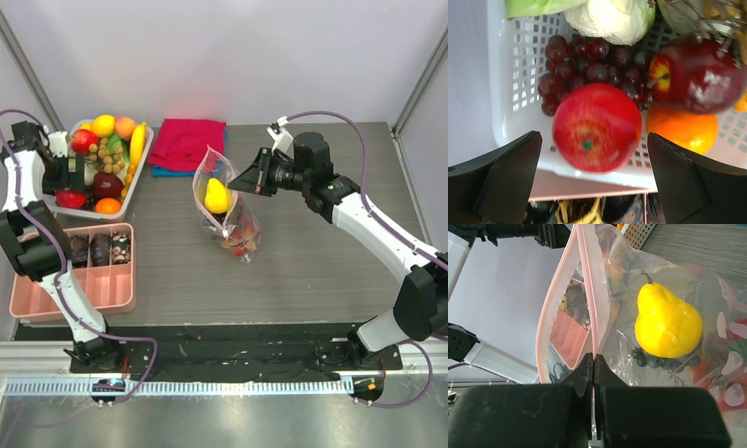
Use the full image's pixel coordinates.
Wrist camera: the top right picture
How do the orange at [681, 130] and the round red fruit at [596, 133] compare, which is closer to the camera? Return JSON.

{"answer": "round red fruit"}

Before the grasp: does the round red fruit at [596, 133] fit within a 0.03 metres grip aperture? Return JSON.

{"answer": false}

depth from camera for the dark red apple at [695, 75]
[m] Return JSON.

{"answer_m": 0.132}

